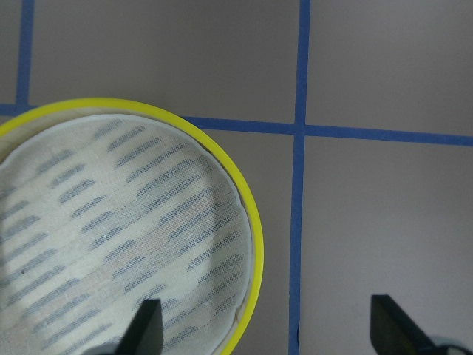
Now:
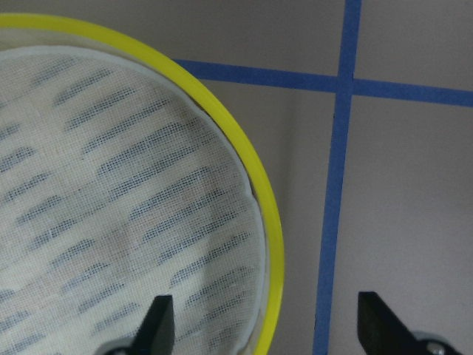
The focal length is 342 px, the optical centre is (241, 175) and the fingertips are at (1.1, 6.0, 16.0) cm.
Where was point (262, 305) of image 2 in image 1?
[251, 276]
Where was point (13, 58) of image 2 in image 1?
[83, 122]
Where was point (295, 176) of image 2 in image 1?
[270, 192]
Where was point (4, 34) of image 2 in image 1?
[80, 108]
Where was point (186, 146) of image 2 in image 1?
[196, 174]
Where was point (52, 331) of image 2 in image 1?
[106, 307]
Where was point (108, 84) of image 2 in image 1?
[144, 136]
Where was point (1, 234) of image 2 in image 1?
[71, 239]
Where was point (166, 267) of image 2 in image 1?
[185, 257]
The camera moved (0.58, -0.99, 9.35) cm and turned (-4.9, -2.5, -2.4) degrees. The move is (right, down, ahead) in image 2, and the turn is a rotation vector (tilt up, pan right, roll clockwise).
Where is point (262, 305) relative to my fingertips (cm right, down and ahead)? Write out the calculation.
In image 1: (251, 276)
Lens distortion: small
Without the rotation = (251, 276) rotated by (4.9, 2.5, 2.4) degrees = (262, 246)
Shift in y = 246 - 305 = -59 px
Pixels from centre = 246 - 175 = 71 px
Depth = (focal length × move down - pixels from centre × move ahead) / shift = (342 × (-0.99) - 71 × 9.35) / (-59) = (-338.58 - 663.85) / (-59) = -1002.43 / (-59) = 17.0 cm
Right of the camera = (x - centre x) × depth / focal length = (262 - 241) × 17.0 / 342 = 1.0 cm
Down from the camera = (y - centre y) × depth / focal length = (305 - 175) × 17.0 / 342 = 6.5 cm
Offset = (right, down, depth) - fingertips = (1.0, 6.5, 17.0) - (1.1, 6.0, 16.0) = (-0.1, 0.5, 1.0) cm
Between the fingers? maybe
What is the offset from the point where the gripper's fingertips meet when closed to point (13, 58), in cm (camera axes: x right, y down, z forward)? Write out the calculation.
In image 1: (83, 122)
Lens distortion: small
Without the rotation = (83, 122) rotated by (4.9, 2.5, 2.4) degrees = (101, 87)
Shift in x = 101 - 13 = 88 px
Pixels from centre = 101 - 241 = -140 px
Depth = (focal length × move right - pixels from centre × move ahead) / shift = (342 × 0.58 - (-140) × 9.35) / 88 = (198.36 - (-1309)) / 88 = 1507.36 / 88 = 17.1 cm
Right of the camera = (x - centre x) × depth / focal length = (13 - 241) × 17.1 / 342 = -11.4 cm
Down from the camera = (y - centre y) × depth / focal length = (58 - 175) × 17.1 / 342 = -5.9 cm
Offset = (right, down, depth) - fingertips = (-11.4, -5.9, 17.1) - (1.1, 6.0, 16.0) = (-12.5, -11.9, 1.1) cm
Between the fingers? no
